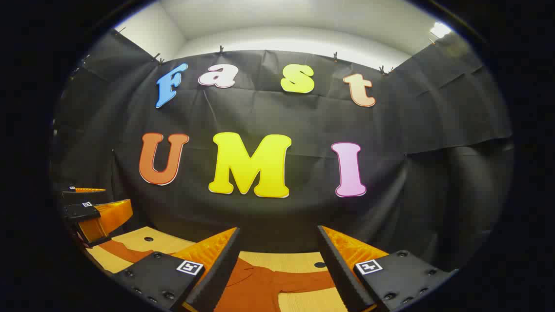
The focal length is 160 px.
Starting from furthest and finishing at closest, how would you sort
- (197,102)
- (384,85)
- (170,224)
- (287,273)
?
(384,85)
(197,102)
(170,224)
(287,273)

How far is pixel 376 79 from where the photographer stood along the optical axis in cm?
91.5

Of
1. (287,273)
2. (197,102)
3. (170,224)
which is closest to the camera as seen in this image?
(287,273)

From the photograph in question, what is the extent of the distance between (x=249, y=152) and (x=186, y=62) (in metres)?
0.908

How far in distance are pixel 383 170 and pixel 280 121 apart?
0.655 meters

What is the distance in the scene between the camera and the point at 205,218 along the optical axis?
633mm

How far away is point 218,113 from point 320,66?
0.781m

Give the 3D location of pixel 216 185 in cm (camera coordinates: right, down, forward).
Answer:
(-28.1, 15.2, 67.4)

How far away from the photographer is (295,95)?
0.839 meters

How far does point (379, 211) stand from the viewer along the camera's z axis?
69.7 cm

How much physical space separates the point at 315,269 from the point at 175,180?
79.7 cm

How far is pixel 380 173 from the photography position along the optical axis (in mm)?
739

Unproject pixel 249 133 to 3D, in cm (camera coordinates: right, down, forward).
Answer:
(-13.6, -12.6, 75.2)

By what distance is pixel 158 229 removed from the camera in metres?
0.597

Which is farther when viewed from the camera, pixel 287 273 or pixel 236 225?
pixel 236 225

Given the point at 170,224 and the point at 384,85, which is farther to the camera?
the point at 384,85

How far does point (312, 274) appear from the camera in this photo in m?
0.456

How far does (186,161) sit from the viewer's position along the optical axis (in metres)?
0.674

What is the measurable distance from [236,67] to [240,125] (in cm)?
47.4

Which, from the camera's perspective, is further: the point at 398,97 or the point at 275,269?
the point at 398,97

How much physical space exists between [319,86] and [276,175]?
26.65 inches

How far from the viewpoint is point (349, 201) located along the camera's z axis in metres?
0.702

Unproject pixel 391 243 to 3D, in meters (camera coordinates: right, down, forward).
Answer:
(0.694, 0.597, 0.620)
